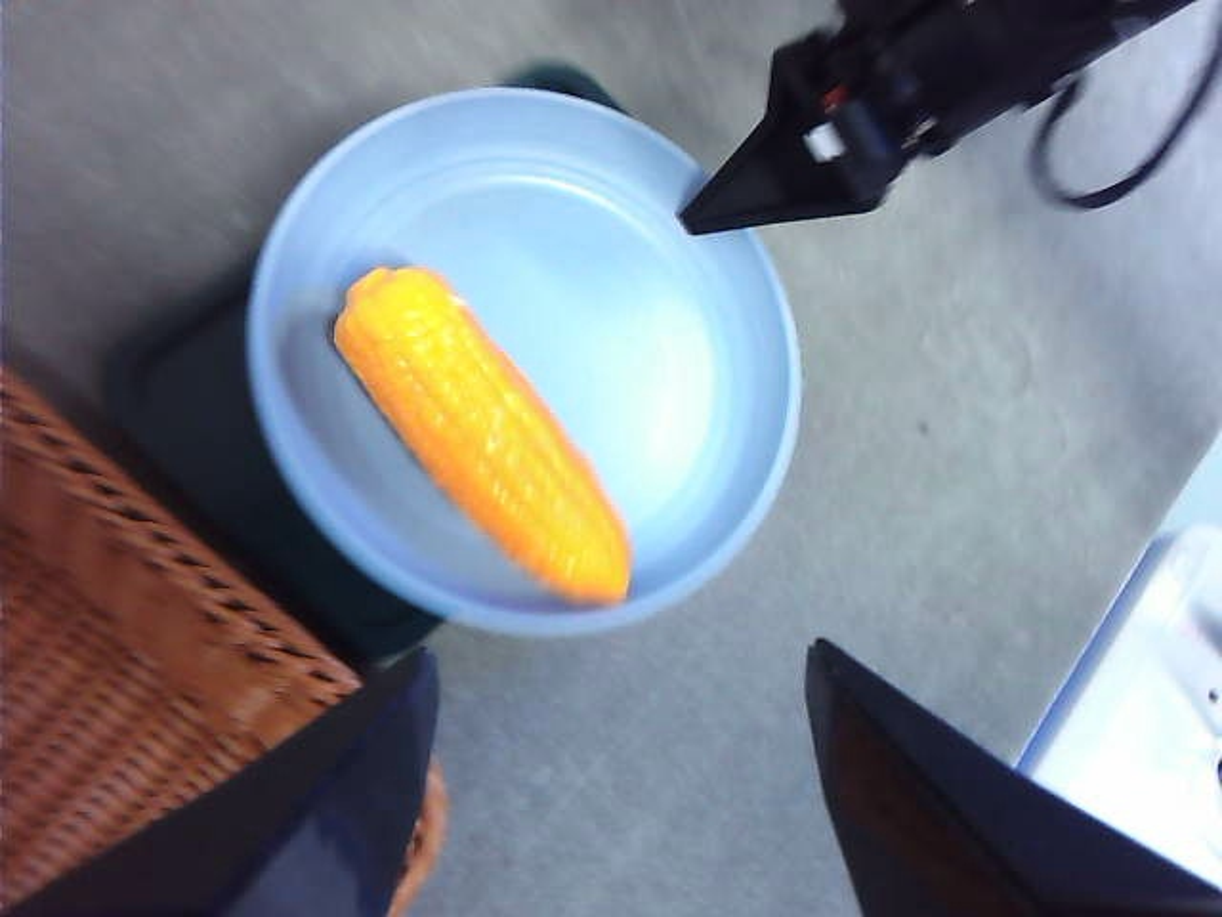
the corn at (x=430, y=367) estimated length: 152 mm
the corn at (x=430, y=367) physical width: 49 mm
the brown wicker basket at (x=155, y=673) depth: 313 mm
estimated depth of the corn at (x=430, y=367): 305 mm
